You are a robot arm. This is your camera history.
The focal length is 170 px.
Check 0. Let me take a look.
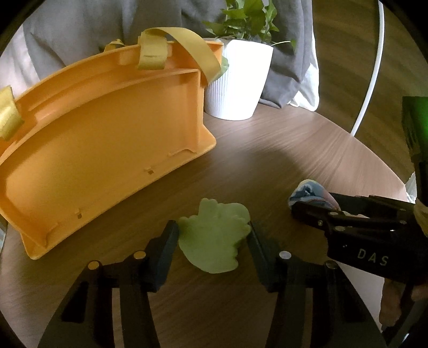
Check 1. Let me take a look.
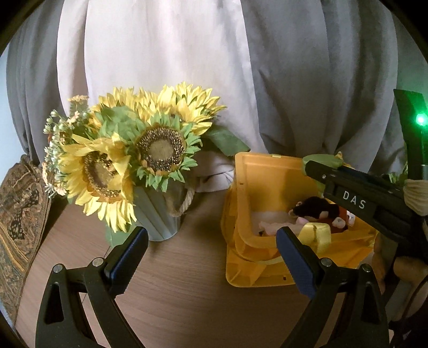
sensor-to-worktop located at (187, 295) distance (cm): 21.6
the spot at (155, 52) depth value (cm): 22.5
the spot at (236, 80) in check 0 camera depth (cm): 22.8
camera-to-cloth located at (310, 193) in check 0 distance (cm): 13.3
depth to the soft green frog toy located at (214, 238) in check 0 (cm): 10.9
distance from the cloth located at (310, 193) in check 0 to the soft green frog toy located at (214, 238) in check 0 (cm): 9.7
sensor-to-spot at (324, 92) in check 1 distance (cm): 21.3
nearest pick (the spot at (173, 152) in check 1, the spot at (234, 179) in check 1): spot at (173, 152) in check 1
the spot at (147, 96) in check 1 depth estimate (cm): 17.4
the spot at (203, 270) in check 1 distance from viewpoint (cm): 25.4
